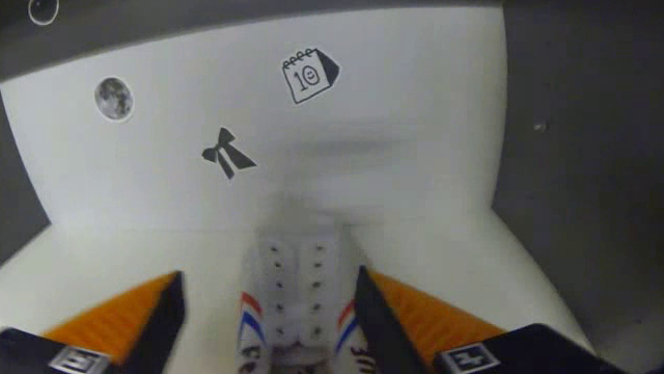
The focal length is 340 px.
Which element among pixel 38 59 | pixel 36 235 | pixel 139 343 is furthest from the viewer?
pixel 36 235

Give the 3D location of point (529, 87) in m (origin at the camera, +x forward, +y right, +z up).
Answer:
(0.205, 0.153, 0.075)

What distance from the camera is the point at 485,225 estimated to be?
27.7 cm

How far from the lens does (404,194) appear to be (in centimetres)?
28.8

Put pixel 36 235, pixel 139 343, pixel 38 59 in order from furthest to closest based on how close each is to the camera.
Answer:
pixel 36 235, pixel 38 59, pixel 139 343

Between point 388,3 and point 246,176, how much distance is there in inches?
7.63

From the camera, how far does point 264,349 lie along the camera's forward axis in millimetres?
175

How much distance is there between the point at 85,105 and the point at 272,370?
281mm

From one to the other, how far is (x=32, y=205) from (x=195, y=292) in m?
0.247

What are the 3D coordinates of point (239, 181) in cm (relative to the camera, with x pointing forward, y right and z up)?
(27.0, -7.8, 0.5)

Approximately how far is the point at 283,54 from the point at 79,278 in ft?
0.917

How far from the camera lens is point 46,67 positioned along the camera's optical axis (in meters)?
0.196

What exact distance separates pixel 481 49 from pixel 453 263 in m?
0.190

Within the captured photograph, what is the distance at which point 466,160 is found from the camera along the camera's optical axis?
0.902 ft

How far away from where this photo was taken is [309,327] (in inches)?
7.71

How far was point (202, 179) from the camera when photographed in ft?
0.877

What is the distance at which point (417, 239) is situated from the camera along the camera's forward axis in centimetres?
27.5

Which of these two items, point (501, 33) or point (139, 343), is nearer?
point (139, 343)

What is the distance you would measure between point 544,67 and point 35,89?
437 millimetres

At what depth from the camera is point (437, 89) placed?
0.240 meters

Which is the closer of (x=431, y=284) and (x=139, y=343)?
(x=139, y=343)

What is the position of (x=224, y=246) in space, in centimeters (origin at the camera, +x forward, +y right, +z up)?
(27.8, -9.3, -6.3)

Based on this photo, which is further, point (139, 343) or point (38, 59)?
point (38, 59)
